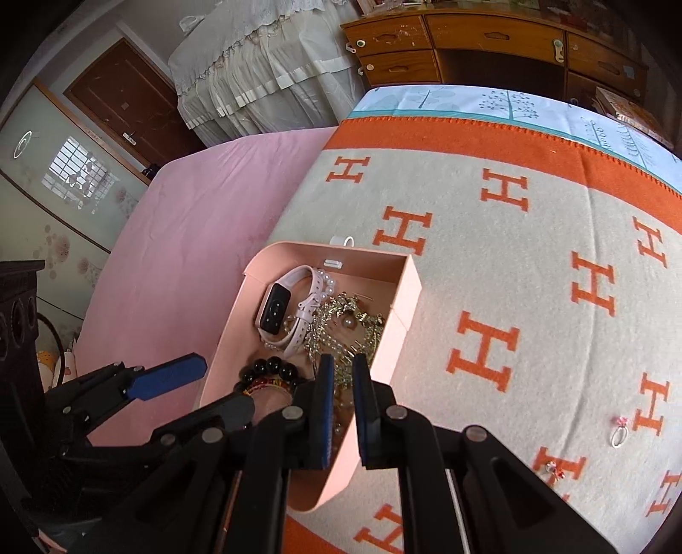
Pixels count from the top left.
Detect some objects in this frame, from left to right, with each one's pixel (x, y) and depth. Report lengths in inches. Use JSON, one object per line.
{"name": "white smart watch", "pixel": [269, 318], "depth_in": 8.3}
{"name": "black bead bracelet", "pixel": [274, 371], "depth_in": 7.9}
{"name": "silver hair accessory", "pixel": [342, 306], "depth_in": 7.8}
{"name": "pink storage box", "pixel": [388, 284], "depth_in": 7.7}

